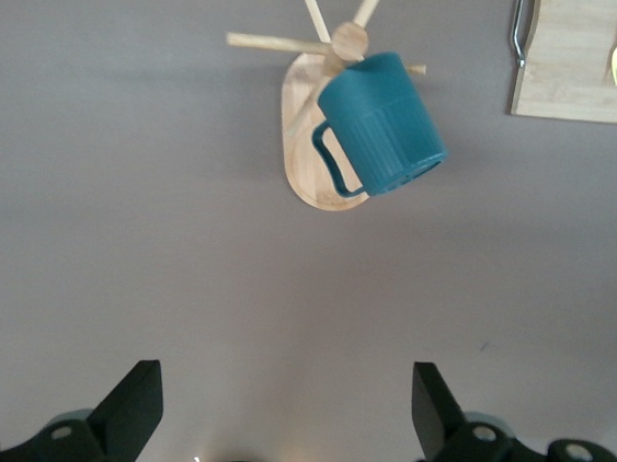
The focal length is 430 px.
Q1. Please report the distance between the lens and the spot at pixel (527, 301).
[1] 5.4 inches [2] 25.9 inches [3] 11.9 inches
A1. [2] 25.9 inches

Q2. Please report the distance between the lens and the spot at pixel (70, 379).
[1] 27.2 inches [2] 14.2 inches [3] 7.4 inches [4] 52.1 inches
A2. [1] 27.2 inches

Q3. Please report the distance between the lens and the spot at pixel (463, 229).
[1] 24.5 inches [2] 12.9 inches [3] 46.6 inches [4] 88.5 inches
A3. [1] 24.5 inches

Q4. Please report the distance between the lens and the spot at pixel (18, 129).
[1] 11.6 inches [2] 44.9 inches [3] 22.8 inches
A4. [3] 22.8 inches

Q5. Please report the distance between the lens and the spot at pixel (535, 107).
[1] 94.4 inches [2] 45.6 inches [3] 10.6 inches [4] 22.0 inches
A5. [4] 22.0 inches

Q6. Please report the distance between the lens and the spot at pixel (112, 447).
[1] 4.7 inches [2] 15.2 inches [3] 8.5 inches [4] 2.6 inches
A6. [1] 4.7 inches

